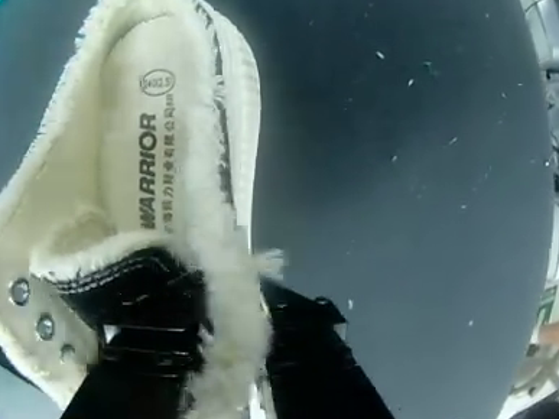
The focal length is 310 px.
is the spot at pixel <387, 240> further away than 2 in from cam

yes

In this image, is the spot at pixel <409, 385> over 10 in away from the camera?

no

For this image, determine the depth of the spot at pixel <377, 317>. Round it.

roughly 6 in

